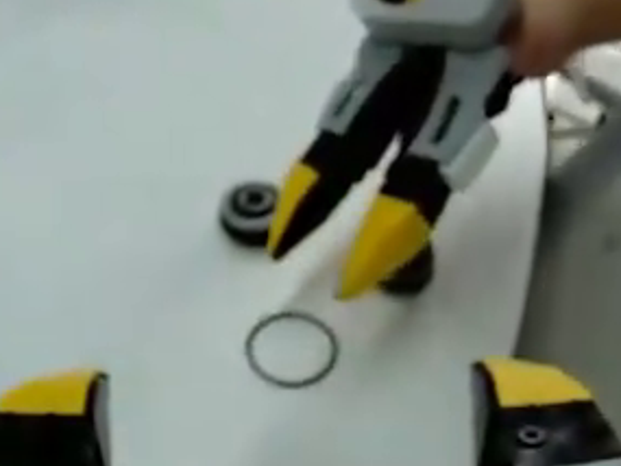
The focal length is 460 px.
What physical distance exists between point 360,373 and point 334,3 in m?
0.537

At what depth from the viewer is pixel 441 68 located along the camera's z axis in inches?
8.55

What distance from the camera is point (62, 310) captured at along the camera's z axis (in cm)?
23.4

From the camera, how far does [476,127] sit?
0.184 meters

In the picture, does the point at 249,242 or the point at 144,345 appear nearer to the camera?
the point at 144,345

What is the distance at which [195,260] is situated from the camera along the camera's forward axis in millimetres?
267

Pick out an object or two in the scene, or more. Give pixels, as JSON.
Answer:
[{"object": "ring", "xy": [290, 349]}]

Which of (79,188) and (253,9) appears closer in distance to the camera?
(79,188)

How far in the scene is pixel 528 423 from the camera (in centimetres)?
8.2

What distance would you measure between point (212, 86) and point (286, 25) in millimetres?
174

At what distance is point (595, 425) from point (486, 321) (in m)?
0.172

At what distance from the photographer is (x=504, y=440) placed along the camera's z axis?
78 mm

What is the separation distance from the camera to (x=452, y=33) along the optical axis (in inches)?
7.38

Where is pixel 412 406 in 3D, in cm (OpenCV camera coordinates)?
(4.9, 8.5, 21.0)

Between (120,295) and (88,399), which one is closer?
(88,399)

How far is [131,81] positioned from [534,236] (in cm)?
38.2

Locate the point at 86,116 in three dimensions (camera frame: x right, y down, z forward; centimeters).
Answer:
(-20.0, -9.9, 36.9)

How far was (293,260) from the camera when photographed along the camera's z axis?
0.270m
